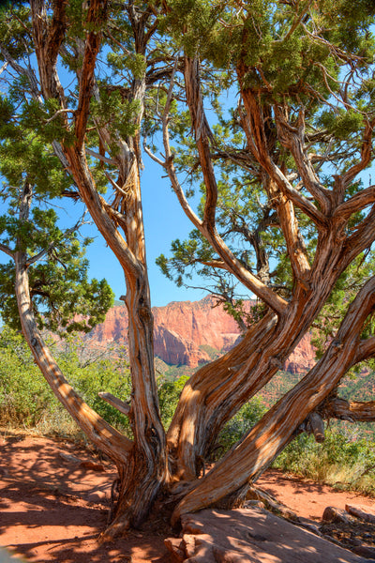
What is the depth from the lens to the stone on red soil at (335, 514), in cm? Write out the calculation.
Opposite edges: (322, 518), (353, 520)
Real size across the line of sight ≈ 39.7 cm
Apparent size = sqrt((353 - 322)^2 + (520 - 518)^2) = 31 px
Focal length ≈ 360 px
Depth = focal length * real size / apparent size = 360 * 39.7 / 31 = 461.0 cm
